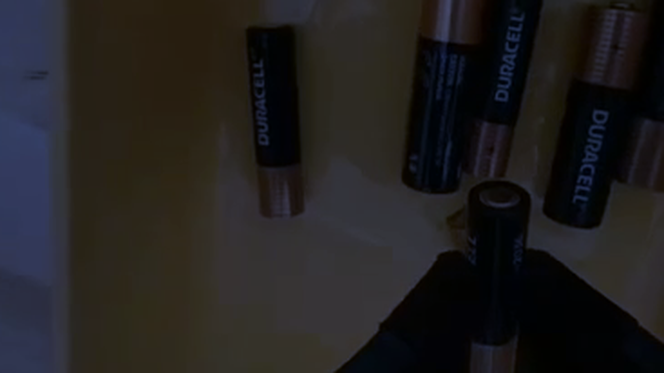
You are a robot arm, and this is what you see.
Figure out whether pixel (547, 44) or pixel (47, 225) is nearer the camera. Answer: pixel (547, 44)
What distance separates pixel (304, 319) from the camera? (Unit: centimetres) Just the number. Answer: 16.2
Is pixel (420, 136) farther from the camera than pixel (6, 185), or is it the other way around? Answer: pixel (6, 185)
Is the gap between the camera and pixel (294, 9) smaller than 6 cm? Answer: no
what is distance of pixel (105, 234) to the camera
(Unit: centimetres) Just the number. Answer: 11.4
